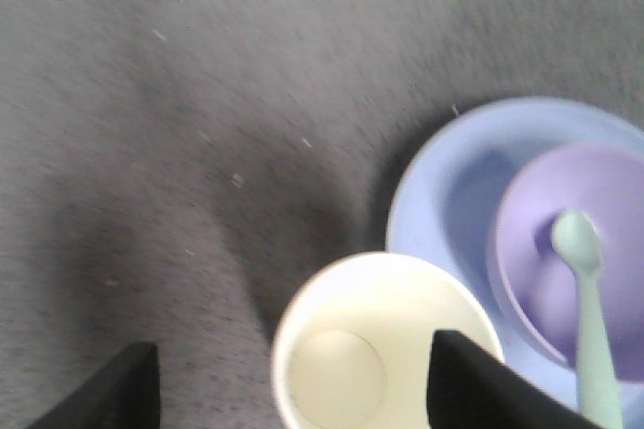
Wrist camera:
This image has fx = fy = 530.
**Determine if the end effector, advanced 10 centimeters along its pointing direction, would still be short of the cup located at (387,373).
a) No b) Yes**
b

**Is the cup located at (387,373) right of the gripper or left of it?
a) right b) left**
a

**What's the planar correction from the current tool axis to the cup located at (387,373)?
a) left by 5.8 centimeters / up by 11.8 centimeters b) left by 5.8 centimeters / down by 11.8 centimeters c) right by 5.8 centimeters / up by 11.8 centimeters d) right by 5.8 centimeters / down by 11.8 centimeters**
d

